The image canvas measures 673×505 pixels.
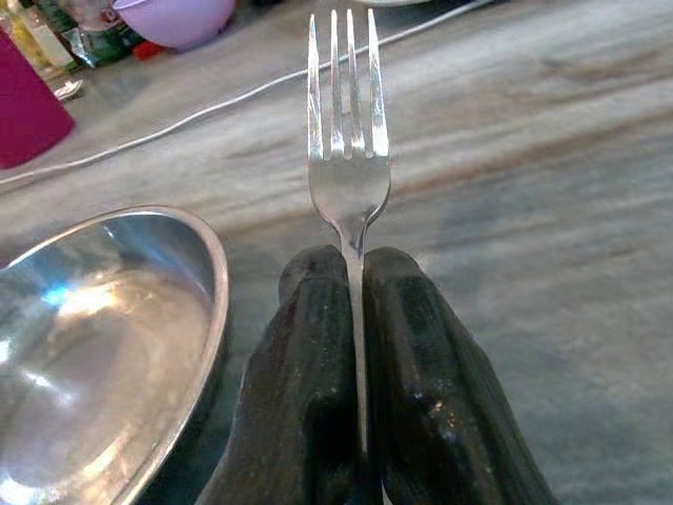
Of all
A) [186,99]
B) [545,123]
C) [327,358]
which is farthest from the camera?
[186,99]

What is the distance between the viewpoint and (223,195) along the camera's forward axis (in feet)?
0.777

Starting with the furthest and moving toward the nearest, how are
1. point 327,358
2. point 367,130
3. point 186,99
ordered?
point 186,99 → point 367,130 → point 327,358

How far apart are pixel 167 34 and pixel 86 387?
15.73 inches

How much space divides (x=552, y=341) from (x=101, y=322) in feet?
0.566

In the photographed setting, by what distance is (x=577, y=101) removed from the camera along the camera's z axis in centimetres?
18.5

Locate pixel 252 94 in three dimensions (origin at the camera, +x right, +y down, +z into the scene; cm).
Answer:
(-6.5, -11.8, 33.3)

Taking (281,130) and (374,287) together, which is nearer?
(374,287)

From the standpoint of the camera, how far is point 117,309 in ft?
0.606

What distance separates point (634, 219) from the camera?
133 mm

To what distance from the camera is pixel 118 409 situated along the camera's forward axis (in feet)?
0.495

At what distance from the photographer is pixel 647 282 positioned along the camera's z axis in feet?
0.384

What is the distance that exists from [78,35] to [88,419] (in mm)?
565

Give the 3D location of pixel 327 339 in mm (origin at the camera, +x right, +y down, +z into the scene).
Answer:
(-1, 14, 65)

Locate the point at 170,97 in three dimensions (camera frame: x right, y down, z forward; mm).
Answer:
(-159, -142, 409)

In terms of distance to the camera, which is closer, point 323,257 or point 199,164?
point 323,257

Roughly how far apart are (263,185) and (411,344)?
0.179m

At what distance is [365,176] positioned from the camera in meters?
0.129

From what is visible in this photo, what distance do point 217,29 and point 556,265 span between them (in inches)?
17.94

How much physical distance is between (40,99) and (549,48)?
427 millimetres

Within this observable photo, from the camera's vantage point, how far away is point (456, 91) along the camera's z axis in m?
0.228

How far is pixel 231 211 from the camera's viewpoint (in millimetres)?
220

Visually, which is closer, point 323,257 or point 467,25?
point 323,257
